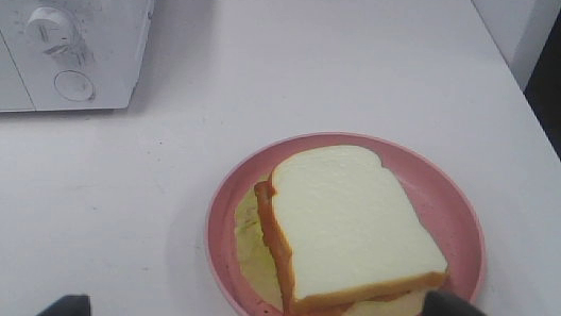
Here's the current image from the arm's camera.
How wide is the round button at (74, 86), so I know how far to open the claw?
About 3.6 cm, judging by the image.

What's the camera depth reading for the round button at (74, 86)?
I'd estimate 50.4 cm.

